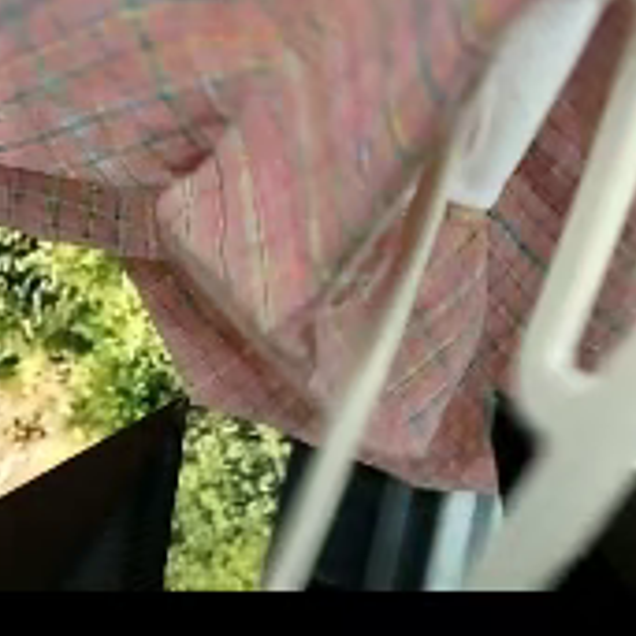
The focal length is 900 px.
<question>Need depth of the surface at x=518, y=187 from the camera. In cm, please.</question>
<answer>34 cm</answer>
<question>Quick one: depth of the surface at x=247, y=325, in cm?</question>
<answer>31 cm</answer>
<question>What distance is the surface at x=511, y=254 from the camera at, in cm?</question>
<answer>34 cm</answer>
